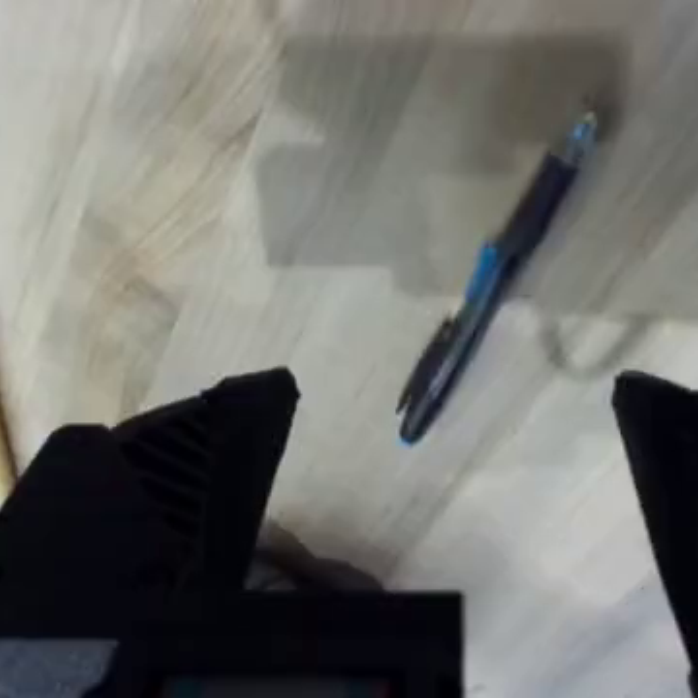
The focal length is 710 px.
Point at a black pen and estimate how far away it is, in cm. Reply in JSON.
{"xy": [508, 251], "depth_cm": 24.0}
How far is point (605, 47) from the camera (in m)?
0.210
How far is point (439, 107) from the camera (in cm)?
22.5
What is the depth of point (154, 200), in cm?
25.5
